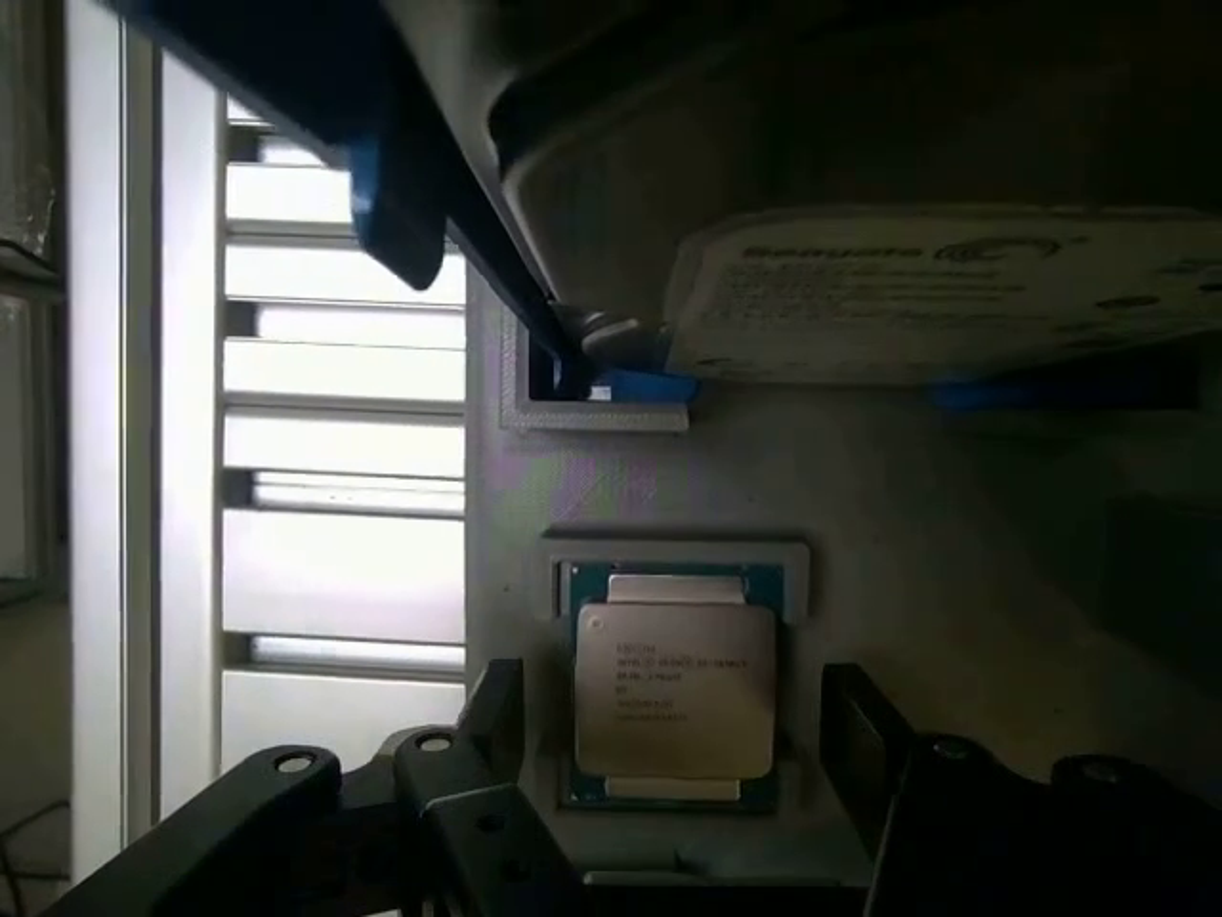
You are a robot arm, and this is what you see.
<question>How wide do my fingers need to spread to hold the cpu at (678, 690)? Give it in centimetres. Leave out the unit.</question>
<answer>4.3</answer>
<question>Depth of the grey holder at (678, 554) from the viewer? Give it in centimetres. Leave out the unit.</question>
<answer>16.1</answer>
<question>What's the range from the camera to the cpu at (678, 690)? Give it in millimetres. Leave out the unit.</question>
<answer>158</answer>
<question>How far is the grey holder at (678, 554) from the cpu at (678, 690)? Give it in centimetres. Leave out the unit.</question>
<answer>2.8</answer>
